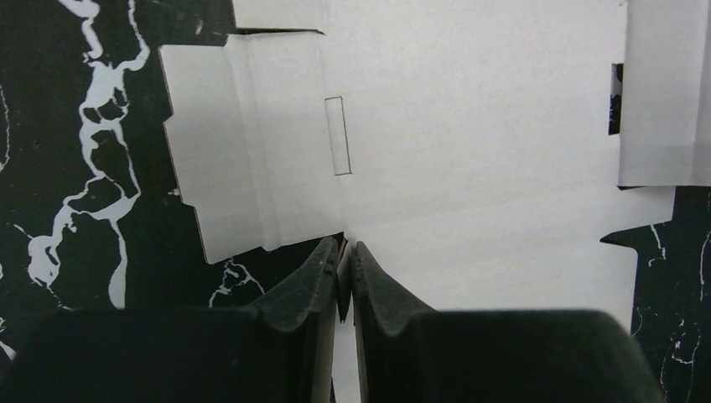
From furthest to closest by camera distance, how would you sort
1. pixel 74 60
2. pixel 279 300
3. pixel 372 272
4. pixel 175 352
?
1. pixel 74 60
2. pixel 372 272
3. pixel 279 300
4. pixel 175 352

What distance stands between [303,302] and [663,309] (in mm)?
212

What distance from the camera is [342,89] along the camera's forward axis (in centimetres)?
14.0

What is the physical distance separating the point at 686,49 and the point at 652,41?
1.3cm

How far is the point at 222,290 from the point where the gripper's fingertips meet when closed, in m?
0.054

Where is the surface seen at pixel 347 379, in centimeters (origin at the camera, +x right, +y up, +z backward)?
(-0.1, -8.2, -17.0)

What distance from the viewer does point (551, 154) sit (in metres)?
0.159

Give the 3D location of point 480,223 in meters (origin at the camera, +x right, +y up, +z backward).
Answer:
(0.059, -0.008, -0.161)

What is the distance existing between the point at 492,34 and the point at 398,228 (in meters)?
0.087

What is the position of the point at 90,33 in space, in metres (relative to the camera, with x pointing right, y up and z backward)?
(-0.090, 0.060, -0.125)

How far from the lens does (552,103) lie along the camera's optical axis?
0.504ft

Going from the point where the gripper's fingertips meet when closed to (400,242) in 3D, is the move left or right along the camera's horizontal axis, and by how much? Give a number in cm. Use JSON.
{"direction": "right", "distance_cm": 2.5}

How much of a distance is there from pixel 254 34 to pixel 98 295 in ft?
0.396

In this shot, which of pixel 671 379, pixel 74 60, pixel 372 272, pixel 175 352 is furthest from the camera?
pixel 671 379

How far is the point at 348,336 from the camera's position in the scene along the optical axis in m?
0.164

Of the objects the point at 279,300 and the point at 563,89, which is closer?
the point at 279,300

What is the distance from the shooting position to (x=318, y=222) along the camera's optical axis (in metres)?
0.151

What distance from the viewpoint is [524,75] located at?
0.149 m

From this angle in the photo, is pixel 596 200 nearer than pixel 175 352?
No

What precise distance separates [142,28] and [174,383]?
0.450 ft

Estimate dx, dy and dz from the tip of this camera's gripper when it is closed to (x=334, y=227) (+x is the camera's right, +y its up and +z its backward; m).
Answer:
(-0.004, 0.008, -0.003)

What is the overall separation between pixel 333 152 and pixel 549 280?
12.1cm

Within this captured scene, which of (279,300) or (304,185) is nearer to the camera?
(279,300)

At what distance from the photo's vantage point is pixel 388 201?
0.153m

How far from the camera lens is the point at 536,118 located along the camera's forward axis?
0.505 feet

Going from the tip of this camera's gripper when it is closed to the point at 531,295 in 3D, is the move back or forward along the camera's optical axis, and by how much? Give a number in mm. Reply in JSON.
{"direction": "forward", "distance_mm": 25}

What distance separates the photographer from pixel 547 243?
169 millimetres
